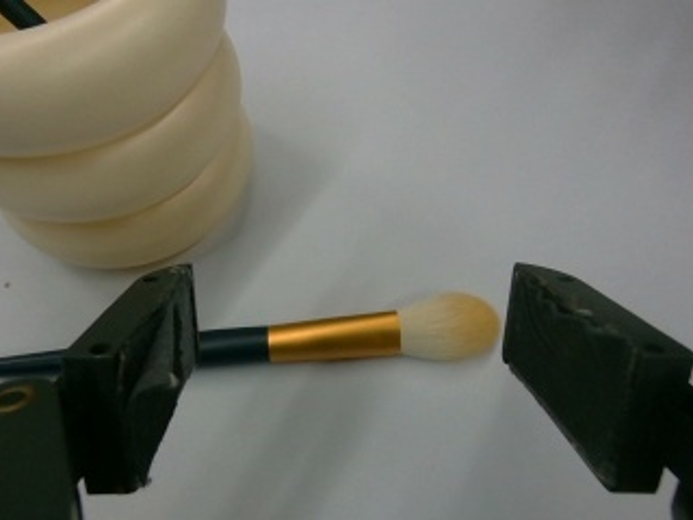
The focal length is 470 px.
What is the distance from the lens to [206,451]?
0.147 m

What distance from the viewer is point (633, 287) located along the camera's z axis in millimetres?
185

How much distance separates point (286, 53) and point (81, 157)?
0.485ft

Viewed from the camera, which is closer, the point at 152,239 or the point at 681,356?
the point at 681,356

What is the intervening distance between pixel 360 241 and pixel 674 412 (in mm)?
129

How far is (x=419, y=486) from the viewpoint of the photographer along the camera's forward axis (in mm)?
147

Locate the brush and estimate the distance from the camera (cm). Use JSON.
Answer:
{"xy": [334, 336], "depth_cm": 16.0}

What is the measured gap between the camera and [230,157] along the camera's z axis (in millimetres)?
172

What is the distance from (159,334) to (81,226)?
0.303 feet

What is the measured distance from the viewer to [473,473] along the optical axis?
150 millimetres

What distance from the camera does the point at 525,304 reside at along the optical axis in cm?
9.5

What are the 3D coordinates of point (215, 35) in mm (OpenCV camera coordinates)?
(-38, -65, 133)

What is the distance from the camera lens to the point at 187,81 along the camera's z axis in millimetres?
127

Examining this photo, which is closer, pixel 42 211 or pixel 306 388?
pixel 42 211

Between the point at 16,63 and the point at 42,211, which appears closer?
the point at 16,63

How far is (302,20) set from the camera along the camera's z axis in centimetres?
25.5

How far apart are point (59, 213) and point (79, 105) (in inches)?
1.66

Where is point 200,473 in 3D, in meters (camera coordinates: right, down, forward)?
(-0.046, 0.067, 0.144)
